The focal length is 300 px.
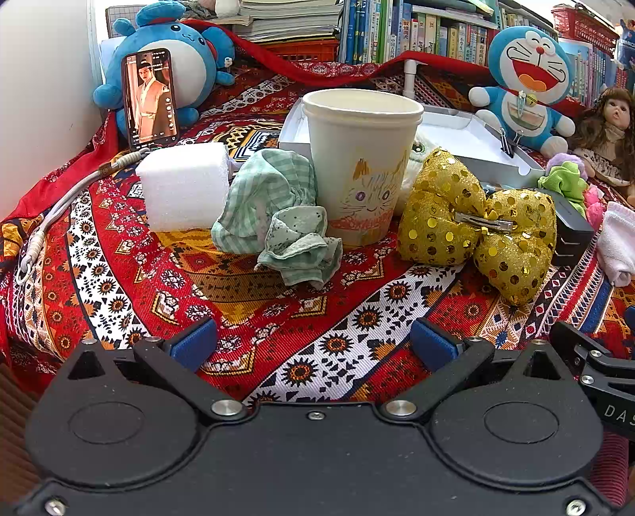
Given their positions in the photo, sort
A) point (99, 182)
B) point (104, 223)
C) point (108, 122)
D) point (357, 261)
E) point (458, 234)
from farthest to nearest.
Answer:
1. point (108, 122)
2. point (99, 182)
3. point (104, 223)
4. point (357, 261)
5. point (458, 234)

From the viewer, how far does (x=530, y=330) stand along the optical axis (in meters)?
0.145

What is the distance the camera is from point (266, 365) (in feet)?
0.451

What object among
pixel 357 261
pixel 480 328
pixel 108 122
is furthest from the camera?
pixel 108 122

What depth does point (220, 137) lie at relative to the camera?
1.208 ft

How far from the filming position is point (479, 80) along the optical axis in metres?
0.473

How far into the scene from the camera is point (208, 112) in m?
0.506

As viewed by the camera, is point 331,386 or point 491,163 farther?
point 491,163

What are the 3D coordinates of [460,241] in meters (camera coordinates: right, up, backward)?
(0.091, 0.006, -0.171)

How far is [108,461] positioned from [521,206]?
22.6 centimetres

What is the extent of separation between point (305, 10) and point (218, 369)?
0.590m

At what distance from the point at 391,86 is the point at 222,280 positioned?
561mm

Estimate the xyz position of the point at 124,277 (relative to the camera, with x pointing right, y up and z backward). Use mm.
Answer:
(-135, -19, -178)

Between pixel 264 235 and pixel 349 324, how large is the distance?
0.223 ft

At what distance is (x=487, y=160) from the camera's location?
0.257 metres

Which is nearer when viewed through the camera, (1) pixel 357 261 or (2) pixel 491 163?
(1) pixel 357 261

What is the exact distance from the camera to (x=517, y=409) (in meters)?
0.049

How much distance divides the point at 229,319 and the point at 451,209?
153 mm

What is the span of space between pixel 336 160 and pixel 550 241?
0.152 metres

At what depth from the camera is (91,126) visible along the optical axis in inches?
13.84

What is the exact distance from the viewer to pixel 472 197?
0.171 m

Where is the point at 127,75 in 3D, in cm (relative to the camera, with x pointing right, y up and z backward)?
(-28.0, 26.1, -31.8)
